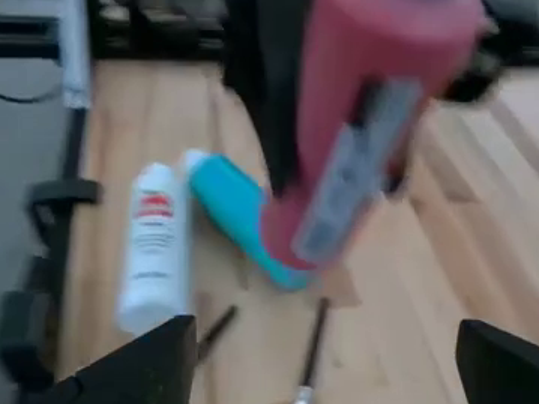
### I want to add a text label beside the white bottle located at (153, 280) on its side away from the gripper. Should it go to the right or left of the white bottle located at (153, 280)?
Left.

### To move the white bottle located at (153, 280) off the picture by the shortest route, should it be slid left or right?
Left.

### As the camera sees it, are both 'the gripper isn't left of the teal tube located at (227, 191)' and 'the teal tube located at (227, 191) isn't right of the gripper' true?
Yes.

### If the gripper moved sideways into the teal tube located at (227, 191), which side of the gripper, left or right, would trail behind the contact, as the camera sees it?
Right.

